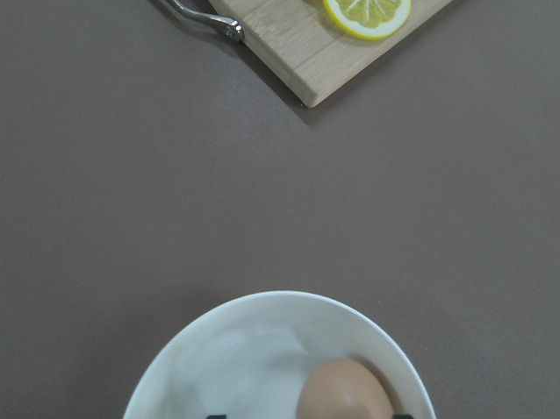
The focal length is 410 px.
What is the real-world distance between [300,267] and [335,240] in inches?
0.99

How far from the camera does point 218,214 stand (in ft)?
0.720

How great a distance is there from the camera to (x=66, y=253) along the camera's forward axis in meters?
0.203

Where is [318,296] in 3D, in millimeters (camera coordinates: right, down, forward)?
(15, 35, 165)

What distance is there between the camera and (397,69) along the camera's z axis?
0.264 metres

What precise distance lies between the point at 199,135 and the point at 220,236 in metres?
0.060

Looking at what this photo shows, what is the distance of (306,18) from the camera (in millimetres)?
241

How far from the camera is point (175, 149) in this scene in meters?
0.227

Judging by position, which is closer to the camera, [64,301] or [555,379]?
[64,301]

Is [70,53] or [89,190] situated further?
[70,53]

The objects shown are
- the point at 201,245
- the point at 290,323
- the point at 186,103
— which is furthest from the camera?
the point at 186,103

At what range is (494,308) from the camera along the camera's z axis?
22.5cm

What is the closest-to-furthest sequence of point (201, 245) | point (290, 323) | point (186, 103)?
point (290, 323), point (201, 245), point (186, 103)

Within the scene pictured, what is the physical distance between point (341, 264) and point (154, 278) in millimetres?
98

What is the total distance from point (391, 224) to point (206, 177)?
0.350 feet

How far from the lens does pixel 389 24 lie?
0.803 ft

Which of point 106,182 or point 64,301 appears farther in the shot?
point 106,182

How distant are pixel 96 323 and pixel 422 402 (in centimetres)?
15.0

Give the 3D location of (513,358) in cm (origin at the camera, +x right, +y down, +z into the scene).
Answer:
(12.5, 8.0, 21.7)

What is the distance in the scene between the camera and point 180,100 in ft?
0.774

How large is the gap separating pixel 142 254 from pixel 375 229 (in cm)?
12.6

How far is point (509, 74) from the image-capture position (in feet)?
0.903

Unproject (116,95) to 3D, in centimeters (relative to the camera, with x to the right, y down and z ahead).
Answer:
(-9.3, -6.5, 23.2)
